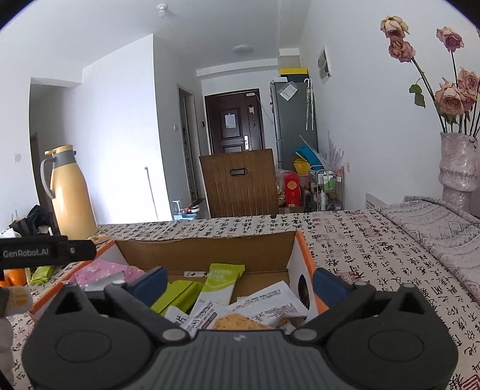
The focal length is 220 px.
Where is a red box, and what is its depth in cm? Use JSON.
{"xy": [290, 179], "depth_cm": 184.6}
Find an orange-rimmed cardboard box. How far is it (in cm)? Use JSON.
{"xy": [274, 257], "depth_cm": 33.8}
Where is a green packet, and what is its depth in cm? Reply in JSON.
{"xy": [217, 290], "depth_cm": 28.3}
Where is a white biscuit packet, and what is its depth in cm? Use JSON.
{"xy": [274, 304], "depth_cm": 22.2}
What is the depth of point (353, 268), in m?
0.32
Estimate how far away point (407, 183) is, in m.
0.83
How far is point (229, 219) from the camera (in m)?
0.63
